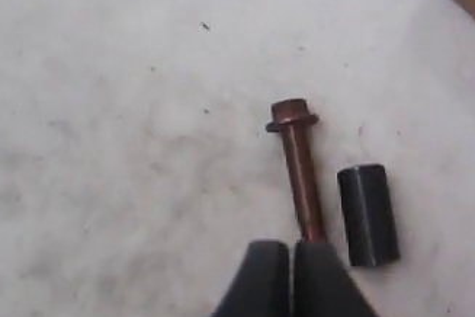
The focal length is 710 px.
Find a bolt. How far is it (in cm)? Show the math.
Pixel: (292, 118)
Opposite edges: (290, 99), (299, 228)
Size in the image = √((299 − 290)² + (228 − 99)²) = 129 px
Actual size ≈ 4.7 cm
Distance from the camera = focal length × actual size ÷ size in the image = 710 × 4.7 ÷ 129 = 25.9 cm
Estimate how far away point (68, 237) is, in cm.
26.7
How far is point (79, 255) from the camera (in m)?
0.26
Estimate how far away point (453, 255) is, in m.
0.26
